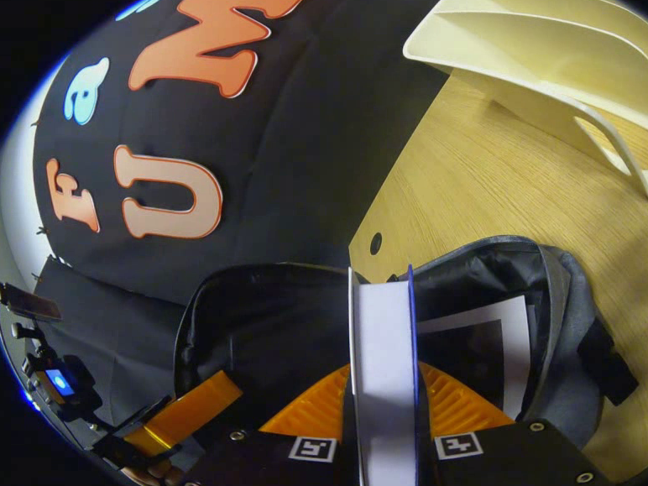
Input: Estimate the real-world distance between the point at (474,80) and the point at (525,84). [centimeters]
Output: approximately 10.0 cm
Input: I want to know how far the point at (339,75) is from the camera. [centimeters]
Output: approximately 44.5 cm
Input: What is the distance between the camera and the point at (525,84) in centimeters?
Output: approximately 9.8 cm
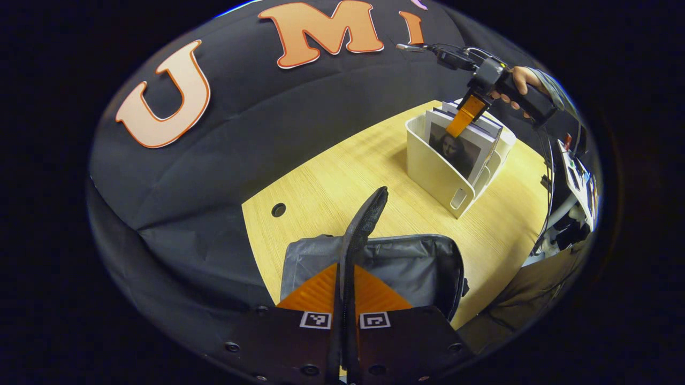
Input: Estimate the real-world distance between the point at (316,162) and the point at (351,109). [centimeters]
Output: approximately 27.1 cm
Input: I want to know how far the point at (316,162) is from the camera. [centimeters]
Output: approximately 65.2 cm
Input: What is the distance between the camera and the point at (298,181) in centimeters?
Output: approximately 61.6 cm
